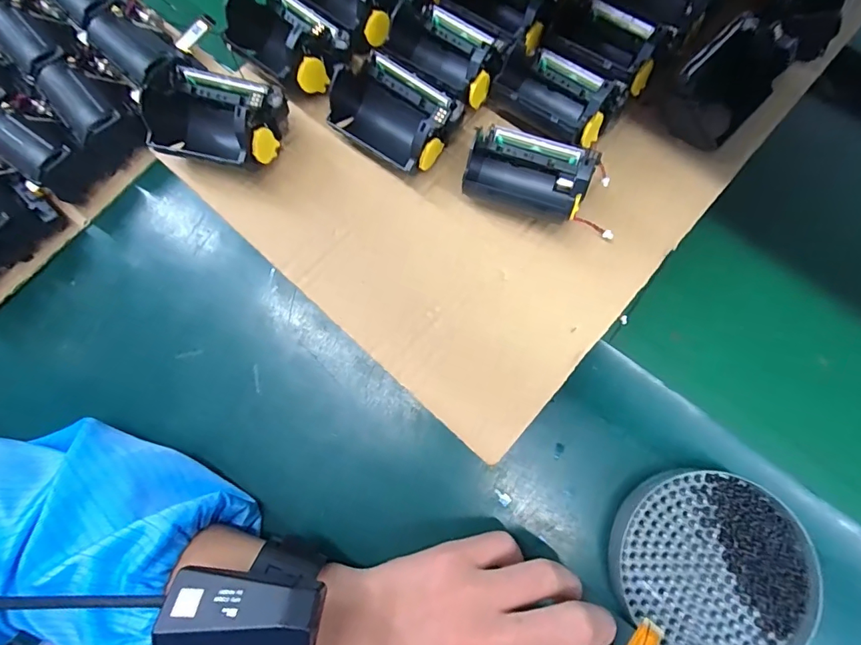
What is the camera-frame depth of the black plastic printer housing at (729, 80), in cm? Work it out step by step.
Edges: (779, 22), (671, 134)
Actual size across the view ≈ 9.9 cm
Size in pixels = √((779 - 671)² + (134 - 22)²) = 156 px
Focal length ≈ 450 px
Depth = focal length · actual size / size in pixels = 450 · 9.9 / 156 = 28.6 cm
